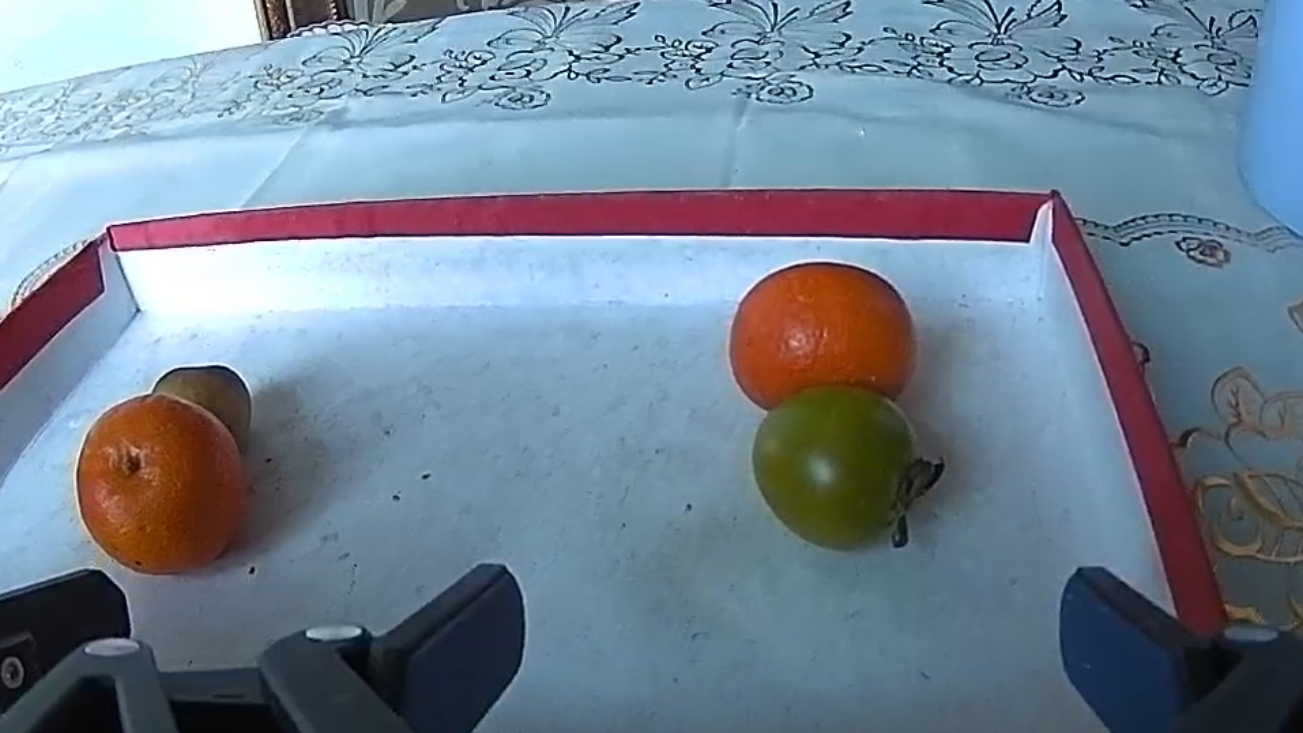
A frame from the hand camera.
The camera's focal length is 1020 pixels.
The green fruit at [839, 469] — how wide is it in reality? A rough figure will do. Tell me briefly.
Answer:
It's about 3 cm across.
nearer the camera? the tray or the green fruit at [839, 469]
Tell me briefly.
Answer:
I'd say the green fruit.
